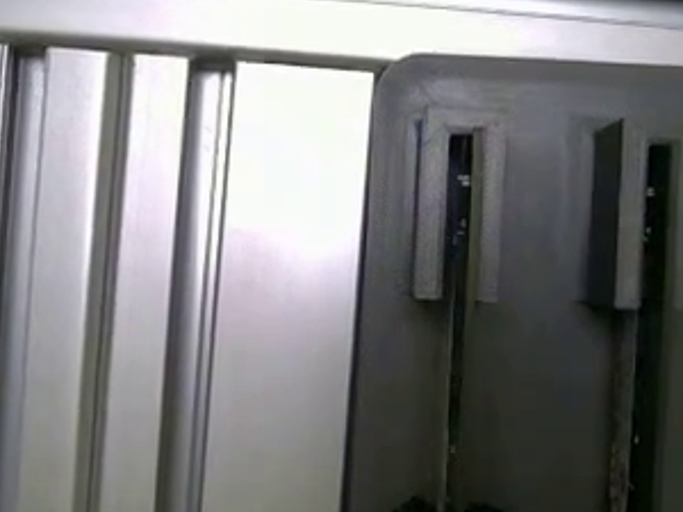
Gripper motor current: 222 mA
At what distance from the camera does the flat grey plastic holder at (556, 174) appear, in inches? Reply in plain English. The image puts the flat grey plastic holder at (556, 174) at a depth of 7.1 inches.
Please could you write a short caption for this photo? A slotted grey panel beside grooved silver metal.
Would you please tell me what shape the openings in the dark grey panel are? Long, narrow vertical slots
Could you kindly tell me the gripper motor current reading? 222 mA
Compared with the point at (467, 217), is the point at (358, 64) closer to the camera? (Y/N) N
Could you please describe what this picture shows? A close-up of a dark grey panel with two upright slots that have raised surrounds, next to shiny silver metal strips with vertical grooves.
